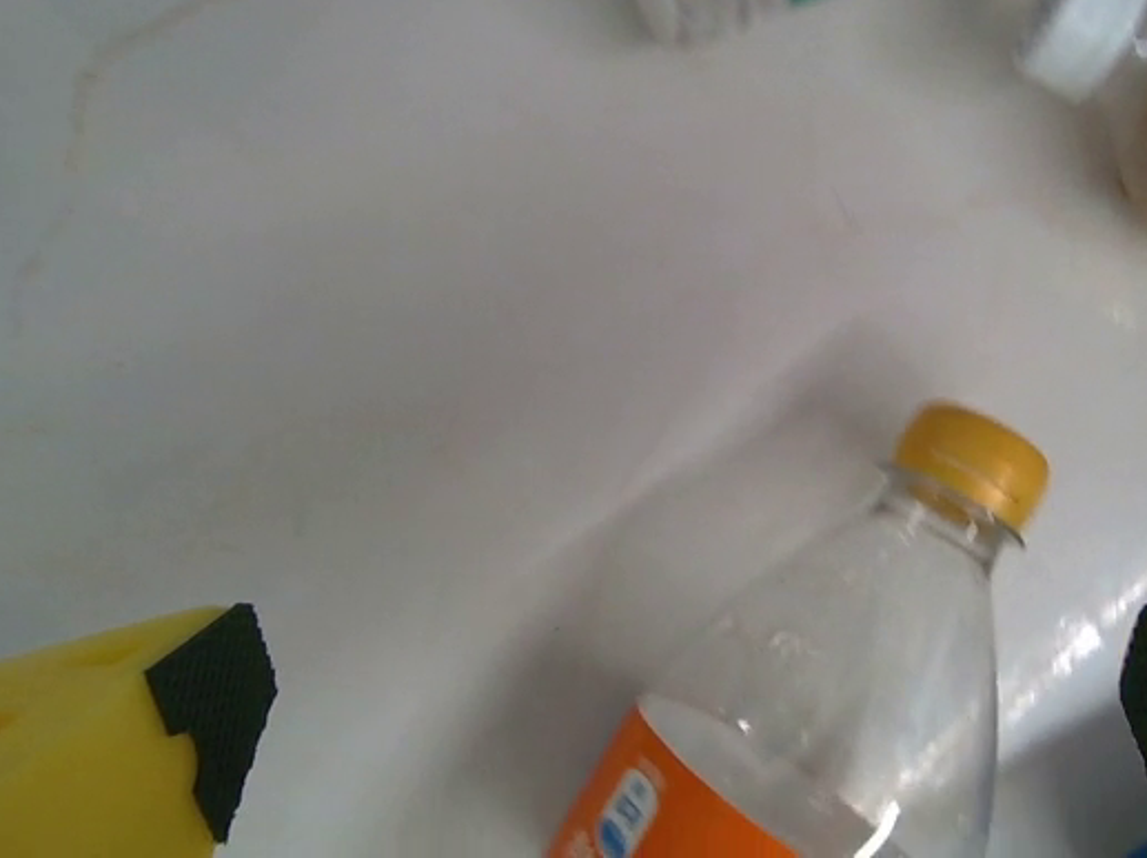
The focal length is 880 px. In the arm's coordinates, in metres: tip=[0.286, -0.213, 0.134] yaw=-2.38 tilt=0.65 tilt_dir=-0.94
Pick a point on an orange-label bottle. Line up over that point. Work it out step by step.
Orange-label bottle: at (821, 681)
Going straight down, the gripper lands at: (644, 566)
Offset right in the picture: about 0.031 m
Offset up in the picture: about -0.018 m
Picture right, in the arm's axes = (cos(yaw), sin(yaw)) = (cos(-2.38), sin(-2.38)) = (-0.724, -0.690)
Picture up, in the arm's axes = (-sin(yaw), cos(yaw)) = (0.690, -0.724)
Move = offset right * picture right + offset up * picture up = 0.031 * (-0.724, -0.690) + (-0.018) * (0.690, -0.724) = (-0.035, -0.008) m
Goal = tip + move = (0.286, -0.213) + (-0.035, -0.008) = (0.251, -0.221) m
Distance to move = sqrt((-0.035)^2 + (-0.008)^2) = 0.036 m
Lined up before moving (within 0.02 m)? 0.036 >= 0.02, so no
